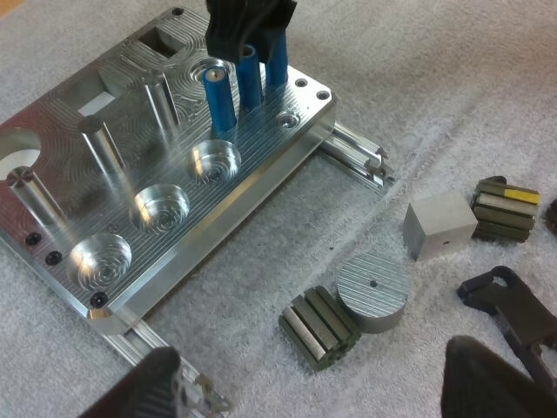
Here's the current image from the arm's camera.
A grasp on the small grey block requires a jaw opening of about 0.053 metres.
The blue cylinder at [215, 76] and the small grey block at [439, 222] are 0.180 metres apart.
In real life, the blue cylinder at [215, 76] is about 0.046 metres long.
